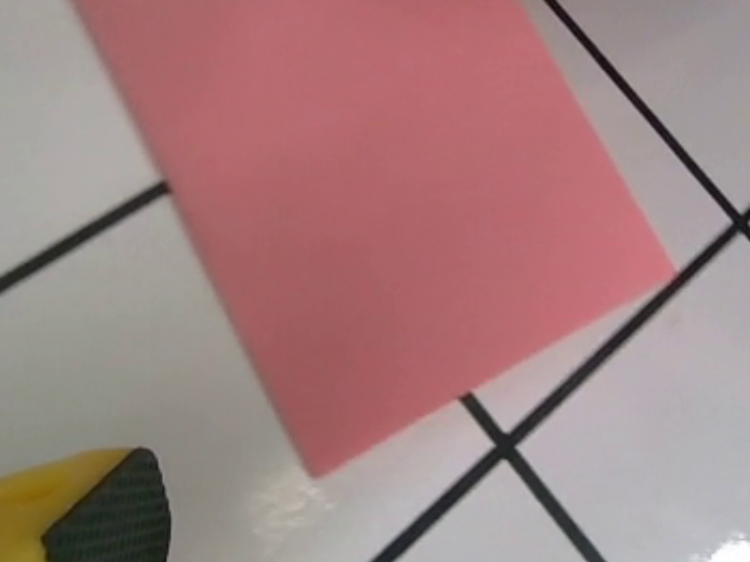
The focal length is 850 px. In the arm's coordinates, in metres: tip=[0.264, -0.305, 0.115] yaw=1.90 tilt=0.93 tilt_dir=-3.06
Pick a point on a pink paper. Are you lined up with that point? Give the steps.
Pink paper: pixel (407, 208)
Spot straight below the gripper: (315, 530)
Error right in the image ≈ 0.013 m
Error up in the image ≈ 0.068 m
Image right, in the arm's axes = (cos(yaw), sin(yaw)) = (cos(1.90), sin(1.90)) = (-0.323, 0.946)
Image up, in the arm's axes = (-sin(yaw), cos(yaw)) = (-0.946, -0.323)
Move = error right × image right + error up × image up = 0.013 × (-0.323, 0.946) + 0.068 × (-0.946, -0.323) = (-0.069, -0.010) m
Goal = tip + move = (0.264, -0.305) + (-0.069, -0.010) = (0.195, -0.315) m
Length of the move = √((-0.069)² + (-0.010)²) = 0.070 m
Lined up (within 0.02 m)? 0.070 ≥ 0.02, so no
